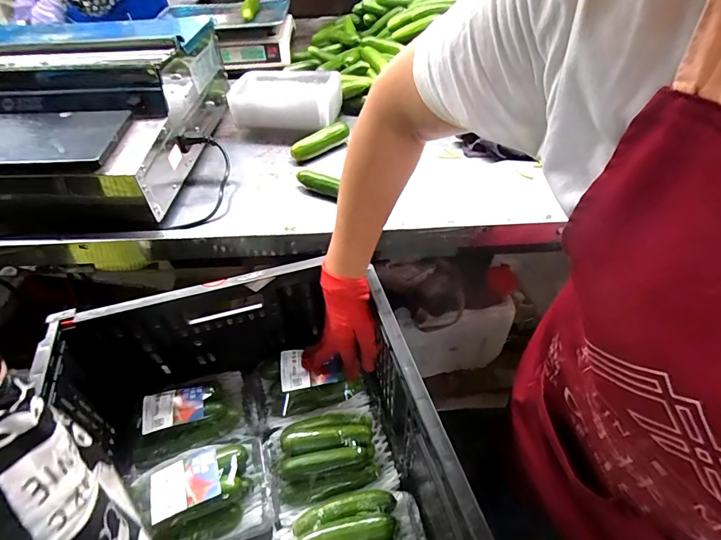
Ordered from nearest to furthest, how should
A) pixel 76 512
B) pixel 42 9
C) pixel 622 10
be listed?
pixel 622 10 → pixel 76 512 → pixel 42 9

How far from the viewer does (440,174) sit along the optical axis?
2.318 ft

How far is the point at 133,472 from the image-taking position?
0.53m

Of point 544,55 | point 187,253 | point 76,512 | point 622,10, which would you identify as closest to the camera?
point 622,10

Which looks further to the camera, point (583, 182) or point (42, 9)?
point (42, 9)

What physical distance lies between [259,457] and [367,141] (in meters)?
0.44

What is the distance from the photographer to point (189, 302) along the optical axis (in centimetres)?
51.2

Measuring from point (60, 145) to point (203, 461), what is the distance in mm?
472

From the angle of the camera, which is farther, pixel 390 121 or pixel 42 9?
pixel 42 9

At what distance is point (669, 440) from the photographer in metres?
0.23

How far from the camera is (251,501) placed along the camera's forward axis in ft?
1.70

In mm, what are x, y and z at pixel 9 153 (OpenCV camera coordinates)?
(-494, -164, 569)

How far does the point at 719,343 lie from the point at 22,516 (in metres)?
0.39

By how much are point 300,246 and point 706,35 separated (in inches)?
18.22

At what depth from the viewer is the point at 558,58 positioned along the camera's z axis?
0.22 metres

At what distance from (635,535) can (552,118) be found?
470 millimetres

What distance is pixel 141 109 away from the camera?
0.62 m

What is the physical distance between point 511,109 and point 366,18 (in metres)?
0.86

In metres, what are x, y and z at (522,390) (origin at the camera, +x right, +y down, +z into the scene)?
(0.227, 0.169, 0.570)

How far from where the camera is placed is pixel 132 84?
0.62 metres

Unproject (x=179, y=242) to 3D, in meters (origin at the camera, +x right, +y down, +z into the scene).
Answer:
(-0.253, -0.038, 0.566)

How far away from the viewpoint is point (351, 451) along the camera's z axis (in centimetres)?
51.2
